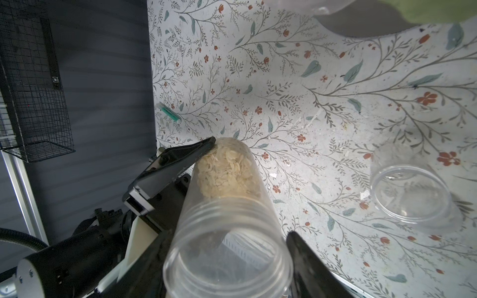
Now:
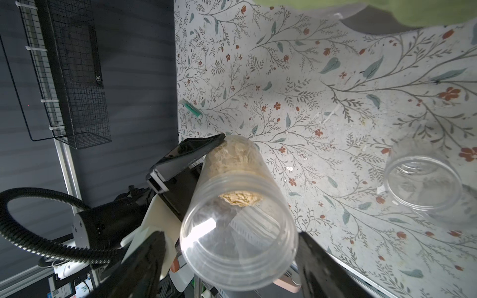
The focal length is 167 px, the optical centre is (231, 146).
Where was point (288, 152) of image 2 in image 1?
[271, 158]
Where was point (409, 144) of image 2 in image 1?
[390, 149]
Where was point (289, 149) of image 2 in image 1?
[272, 155]
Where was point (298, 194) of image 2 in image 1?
[282, 202]
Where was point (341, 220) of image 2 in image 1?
[326, 227]
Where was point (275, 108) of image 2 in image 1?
[257, 112]
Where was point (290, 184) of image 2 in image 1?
[274, 192]
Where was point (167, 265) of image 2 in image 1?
out of view
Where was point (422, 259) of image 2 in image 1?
[405, 263]
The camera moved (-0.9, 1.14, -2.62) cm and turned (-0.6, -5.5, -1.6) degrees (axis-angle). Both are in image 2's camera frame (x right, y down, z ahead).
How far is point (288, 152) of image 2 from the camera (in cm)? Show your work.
Same point in image 1: (271, 158)
Lens distortion: small
With the camera's turn undone = (271, 158) rotated by (0.6, 5.5, 1.6) degrees = (288, 158)
Disparity in y = 158 - 152 = 6 px, too small to triangulate
Depth by eye ~ 38.7 cm
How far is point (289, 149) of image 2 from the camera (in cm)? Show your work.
Same point in image 1: (272, 155)
Lens distortion: small
With the camera's turn undone = (272, 155) rotated by (0.6, 5.5, 1.6) degrees = (289, 155)
Disparity in y = 155 - 149 = 6 px, too small to triangulate
Depth by eye ~ 38.3 cm
